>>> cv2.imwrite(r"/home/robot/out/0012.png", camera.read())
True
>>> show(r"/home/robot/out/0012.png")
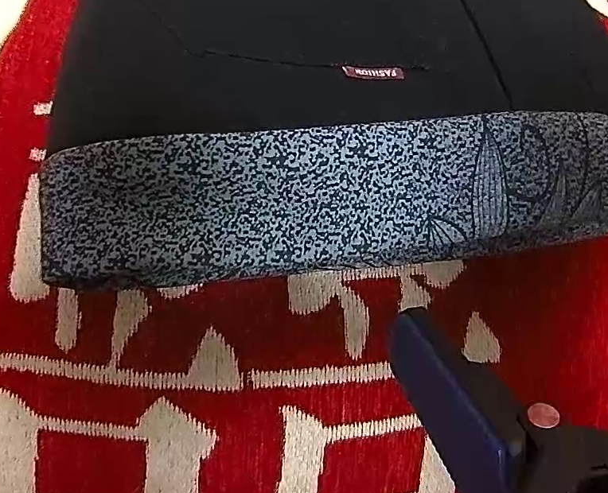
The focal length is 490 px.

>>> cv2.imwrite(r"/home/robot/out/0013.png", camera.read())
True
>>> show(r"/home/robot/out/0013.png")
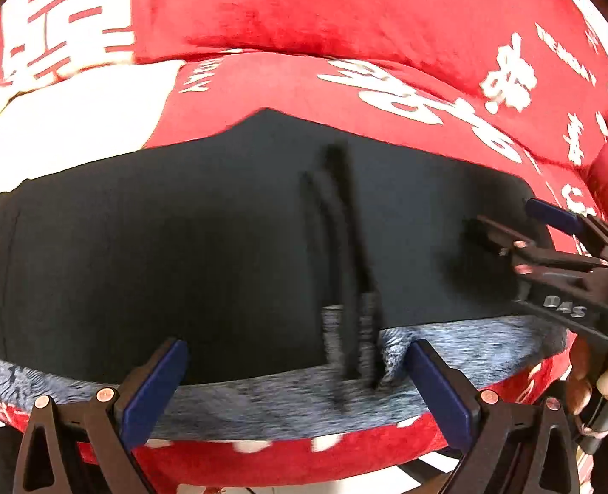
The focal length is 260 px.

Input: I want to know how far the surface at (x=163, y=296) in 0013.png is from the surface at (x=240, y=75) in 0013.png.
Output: Around 294 millimetres, point to point.
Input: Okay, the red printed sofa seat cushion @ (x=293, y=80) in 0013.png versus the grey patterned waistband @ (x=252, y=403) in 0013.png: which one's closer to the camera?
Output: The grey patterned waistband, I think.
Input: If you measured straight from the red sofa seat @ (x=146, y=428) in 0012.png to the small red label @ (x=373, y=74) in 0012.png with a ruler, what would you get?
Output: About 149 millimetres, straight-line.
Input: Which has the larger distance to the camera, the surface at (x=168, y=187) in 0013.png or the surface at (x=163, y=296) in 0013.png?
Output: Farther: the surface at (x=168, y=187) in 0013.png
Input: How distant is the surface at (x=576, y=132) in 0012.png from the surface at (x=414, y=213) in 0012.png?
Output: About 84 millimetres apart.
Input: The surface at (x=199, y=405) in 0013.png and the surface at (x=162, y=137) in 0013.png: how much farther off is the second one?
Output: 99 millimetres more distance.
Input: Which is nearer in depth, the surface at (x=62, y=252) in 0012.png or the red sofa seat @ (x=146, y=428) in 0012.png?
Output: The surface at (x=62, y=252) in 0012.png is nearer.
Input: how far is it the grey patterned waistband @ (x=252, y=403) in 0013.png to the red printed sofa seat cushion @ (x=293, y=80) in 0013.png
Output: About 337 millimetres apart.
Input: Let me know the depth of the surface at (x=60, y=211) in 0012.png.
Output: The depth is 139 millimetres.
